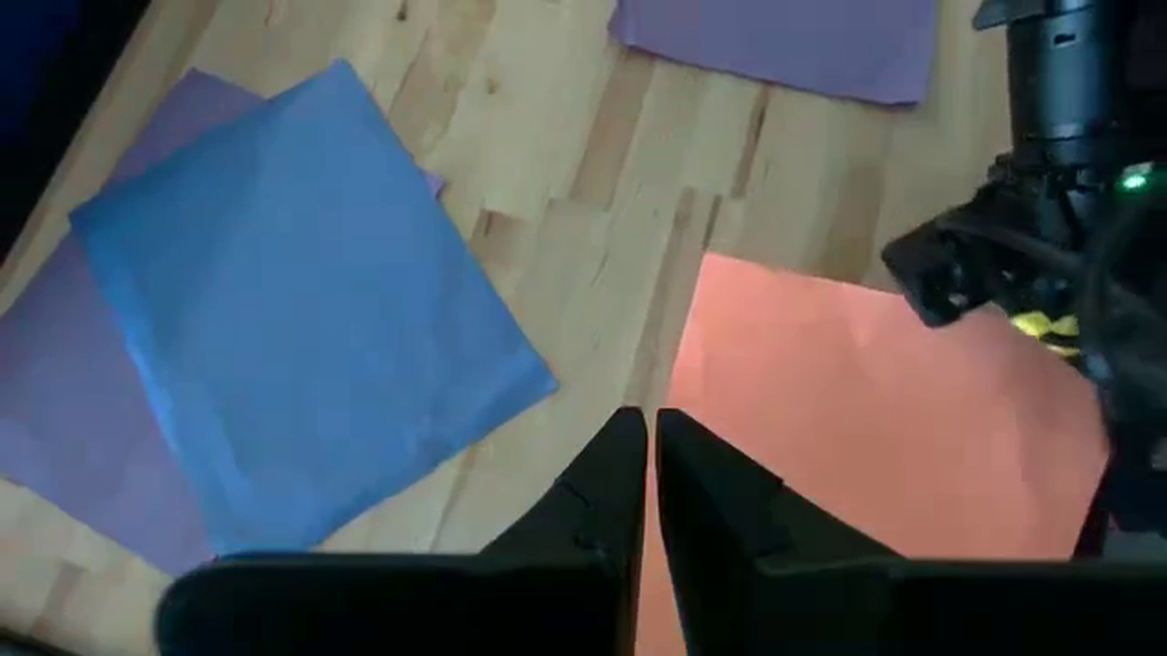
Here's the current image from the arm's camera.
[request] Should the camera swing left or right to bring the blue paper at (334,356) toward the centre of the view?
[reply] left
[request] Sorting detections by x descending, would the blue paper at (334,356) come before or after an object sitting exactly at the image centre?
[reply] after
